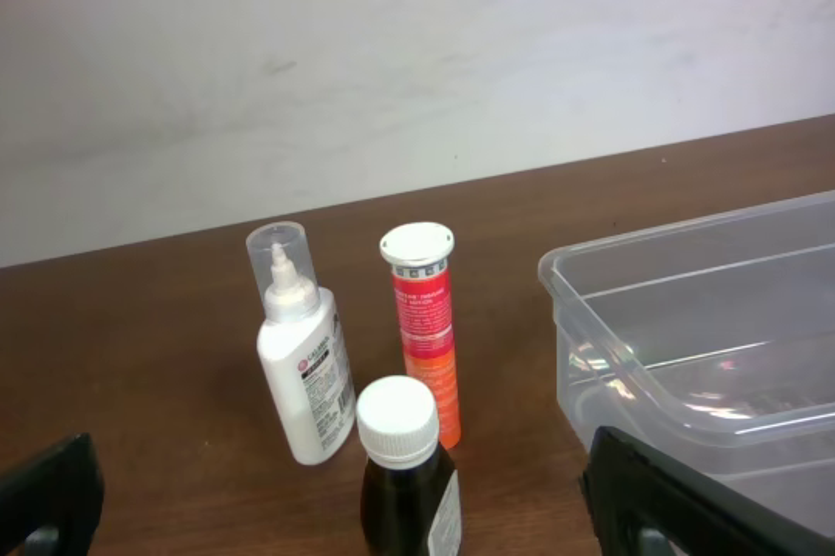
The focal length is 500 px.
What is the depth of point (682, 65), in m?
0.565
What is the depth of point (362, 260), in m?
0.499
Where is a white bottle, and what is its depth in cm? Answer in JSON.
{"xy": [300, 339], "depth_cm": 25.3}
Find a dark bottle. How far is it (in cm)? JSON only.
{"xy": [410, 496], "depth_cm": 18.4}
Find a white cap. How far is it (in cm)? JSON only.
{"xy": [396, 403], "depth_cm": 18.3}
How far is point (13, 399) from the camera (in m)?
0.407
